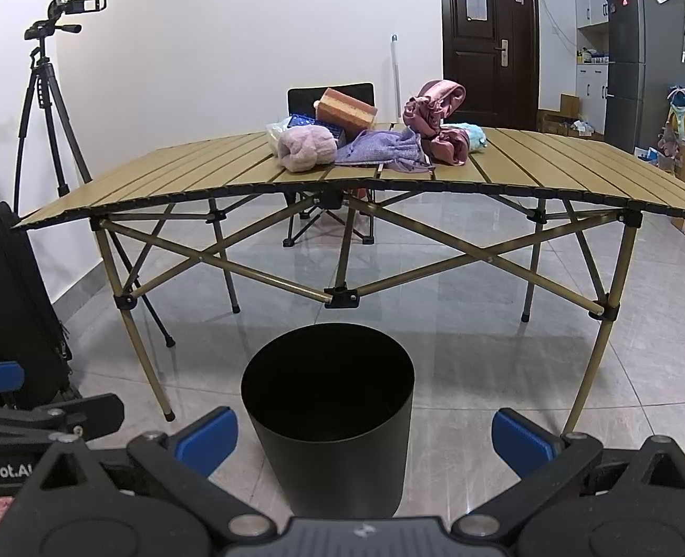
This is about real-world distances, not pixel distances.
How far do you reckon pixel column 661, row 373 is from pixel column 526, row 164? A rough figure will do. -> approximately 0.7m
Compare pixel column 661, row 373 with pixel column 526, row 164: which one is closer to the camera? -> pixel column 526, row 164
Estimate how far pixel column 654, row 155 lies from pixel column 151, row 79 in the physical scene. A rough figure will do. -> approximately 3.3m
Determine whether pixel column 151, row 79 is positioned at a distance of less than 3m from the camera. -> yep
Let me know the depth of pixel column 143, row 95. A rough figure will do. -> approximately 2.1m
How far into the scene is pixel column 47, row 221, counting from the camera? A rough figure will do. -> approximately 0.5m
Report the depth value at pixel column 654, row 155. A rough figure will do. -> approximately 1.9m
